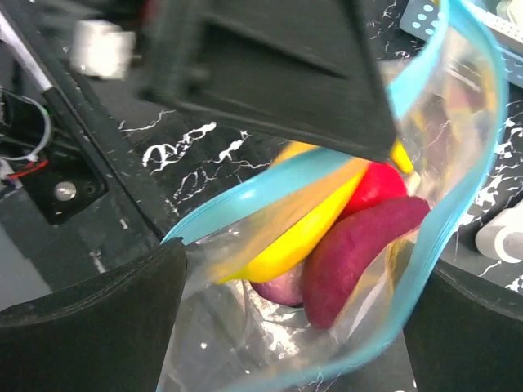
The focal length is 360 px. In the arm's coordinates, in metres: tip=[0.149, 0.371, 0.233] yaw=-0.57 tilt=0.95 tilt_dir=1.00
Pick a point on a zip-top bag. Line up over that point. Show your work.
Zip-top bag: at (218, 347)
Going straight down, the gripper lands at: (286, 234)
Gap right in the image ~ -0.070 m
Gap up in the image ~ -0.116 m
Image right, in the arm's axes = (cos(yaw), sin(yaw)) = (cos(-0.57), sin(-0.57)) = (0.842, -0.540)
Image up, in the arm's axes = (-sin(yaw), cos(yaw)) = (0.540, 0.842)
Move = gap right * image right + gap up * image up = -0.070 * (0.842, -0.540) + (-0.116) * (0.540, 0.842) = (-0.122, -0.060) m
Target = tip + move = (0.149, 0.371) + (-0.122, -0.060) = (0.027, 0.311) m
Distance to move = sqrt((-0.122)**2 + (-0.060)**2) = 0.136 m
Lined up before the move (within 0.02 m)? 0.136 >= 0.02, so no
